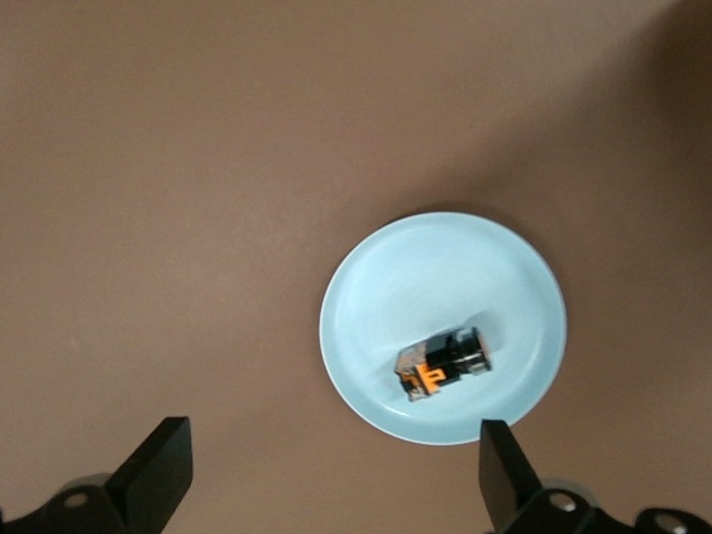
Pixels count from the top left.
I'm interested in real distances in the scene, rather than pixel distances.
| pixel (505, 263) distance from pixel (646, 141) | 14 centimetres |
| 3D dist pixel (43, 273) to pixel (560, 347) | 42 centimetres |
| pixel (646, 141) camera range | 35 centimetres |
